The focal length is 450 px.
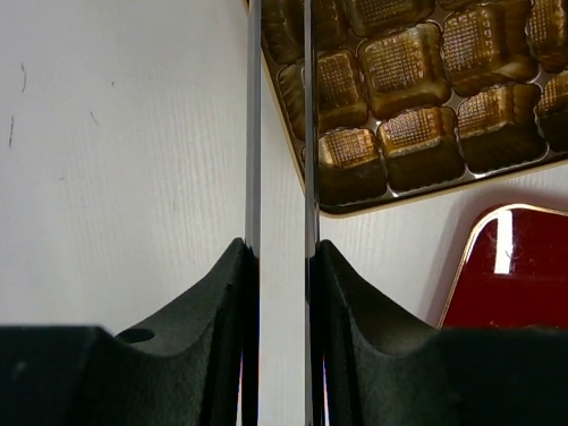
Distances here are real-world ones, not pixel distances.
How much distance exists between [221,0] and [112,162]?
0.14 m

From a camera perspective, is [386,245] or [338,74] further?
[386,245]

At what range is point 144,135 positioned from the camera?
0.31 metres

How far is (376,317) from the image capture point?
0.277 feet

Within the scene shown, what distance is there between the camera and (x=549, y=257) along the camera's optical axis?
0.30 m

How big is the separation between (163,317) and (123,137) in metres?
0.25

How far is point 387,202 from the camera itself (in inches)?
9.75

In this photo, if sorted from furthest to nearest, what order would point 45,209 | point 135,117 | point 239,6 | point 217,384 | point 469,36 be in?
point 45,209 > point 135,117 > point 239,6 > point 469,36 > point 217,384

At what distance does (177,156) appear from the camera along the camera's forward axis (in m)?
0.31

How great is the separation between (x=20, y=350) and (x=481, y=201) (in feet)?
1.00

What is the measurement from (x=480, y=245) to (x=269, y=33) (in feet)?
0.66

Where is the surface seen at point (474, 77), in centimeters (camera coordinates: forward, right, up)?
(25.0, 11.0, 7.8)

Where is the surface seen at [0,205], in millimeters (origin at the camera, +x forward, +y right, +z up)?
(341, -217, 6)

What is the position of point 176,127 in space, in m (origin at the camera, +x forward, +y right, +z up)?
(0.302, -0.073, 0.058)

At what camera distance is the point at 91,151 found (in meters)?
0.32

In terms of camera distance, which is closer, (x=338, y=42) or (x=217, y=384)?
(x=217, y=384)

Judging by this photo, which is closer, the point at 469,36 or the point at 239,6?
the point at 469,36

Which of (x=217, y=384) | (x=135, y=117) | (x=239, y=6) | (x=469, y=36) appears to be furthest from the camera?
(x=135, y=117)

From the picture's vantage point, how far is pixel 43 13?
0.928ft

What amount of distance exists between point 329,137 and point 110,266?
7.94 inches

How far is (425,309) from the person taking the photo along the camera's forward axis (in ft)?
1.10

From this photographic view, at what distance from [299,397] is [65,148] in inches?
10.67

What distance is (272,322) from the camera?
355mm
